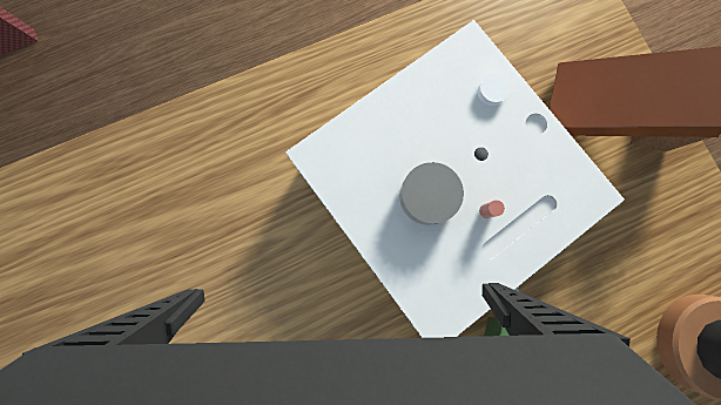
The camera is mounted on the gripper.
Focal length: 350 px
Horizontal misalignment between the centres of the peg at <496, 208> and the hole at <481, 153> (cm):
4.7 cm
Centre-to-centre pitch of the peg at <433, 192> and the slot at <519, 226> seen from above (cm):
7.6 cm
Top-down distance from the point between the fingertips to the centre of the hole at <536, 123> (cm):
19.0 cm
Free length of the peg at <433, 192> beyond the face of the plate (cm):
2.1 cm
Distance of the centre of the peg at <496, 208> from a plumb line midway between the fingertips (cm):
11.3 cm
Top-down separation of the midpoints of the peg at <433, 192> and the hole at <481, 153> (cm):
5.6 cm
